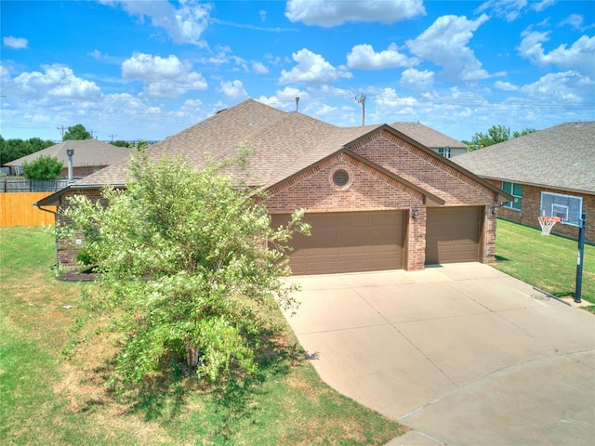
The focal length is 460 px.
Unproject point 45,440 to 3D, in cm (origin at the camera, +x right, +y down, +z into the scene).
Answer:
(-363, 313, 663)

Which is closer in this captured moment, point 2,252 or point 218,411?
point 218,411

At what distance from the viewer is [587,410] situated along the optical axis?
7.66 metres

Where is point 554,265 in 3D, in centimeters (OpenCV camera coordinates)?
(943, 155, 1691)

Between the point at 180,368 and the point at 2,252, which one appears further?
the point at 2,252

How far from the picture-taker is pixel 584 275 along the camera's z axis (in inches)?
613

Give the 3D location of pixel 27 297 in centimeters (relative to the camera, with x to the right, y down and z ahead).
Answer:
(-765, 212, 1306)

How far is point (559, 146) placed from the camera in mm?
27375

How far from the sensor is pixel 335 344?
33.4ft

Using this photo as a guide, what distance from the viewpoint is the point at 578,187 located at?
2150 centimetres

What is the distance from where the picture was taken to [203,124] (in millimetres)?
20000

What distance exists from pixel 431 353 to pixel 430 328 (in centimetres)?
140

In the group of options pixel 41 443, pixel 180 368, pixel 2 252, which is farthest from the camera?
pixel 2 252

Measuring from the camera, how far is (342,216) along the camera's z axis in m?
15.7

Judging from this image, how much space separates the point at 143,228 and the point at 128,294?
3.73 ft

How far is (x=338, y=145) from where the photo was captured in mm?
16766

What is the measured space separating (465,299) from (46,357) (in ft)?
34.8

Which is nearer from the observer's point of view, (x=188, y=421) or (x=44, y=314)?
(x=188, y=421)

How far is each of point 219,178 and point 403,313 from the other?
6659 millimetres

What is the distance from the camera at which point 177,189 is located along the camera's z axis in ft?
25.4

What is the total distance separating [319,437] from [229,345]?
1934mm

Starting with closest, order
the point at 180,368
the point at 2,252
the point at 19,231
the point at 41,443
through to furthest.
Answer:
the point at 41,443 → the point at 180,368 → the point at 2,252 → the point at 19,231

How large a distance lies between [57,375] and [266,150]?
11.3m
